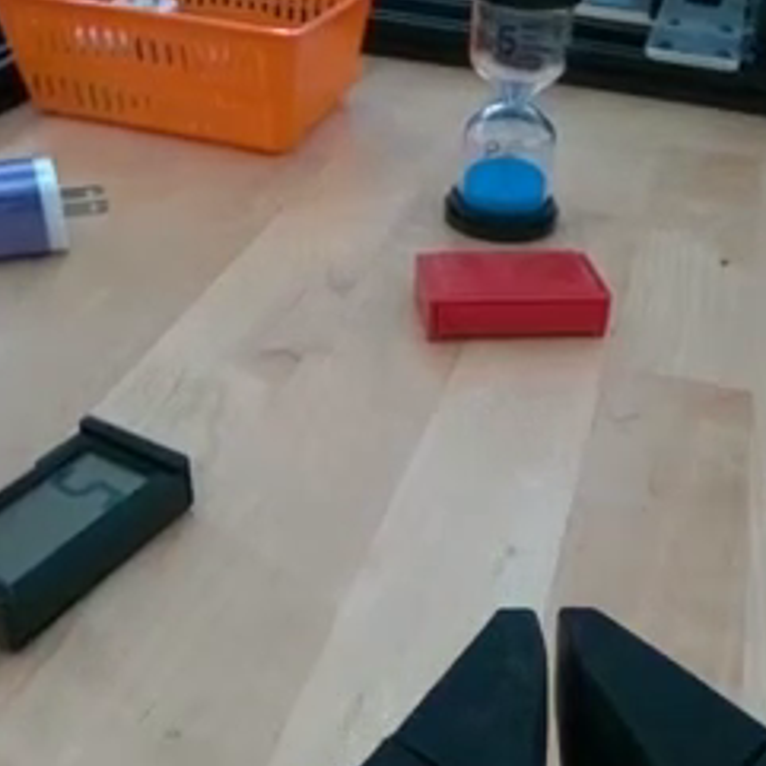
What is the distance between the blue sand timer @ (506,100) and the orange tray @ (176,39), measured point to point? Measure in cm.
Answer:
They're about 14.6 centimetres apart.
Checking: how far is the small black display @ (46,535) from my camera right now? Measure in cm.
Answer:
Close to 23.9 centimetres.
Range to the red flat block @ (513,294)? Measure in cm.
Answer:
Around 34.0 centimetres.
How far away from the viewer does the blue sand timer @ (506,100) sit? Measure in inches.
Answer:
That's 15.3 inches.
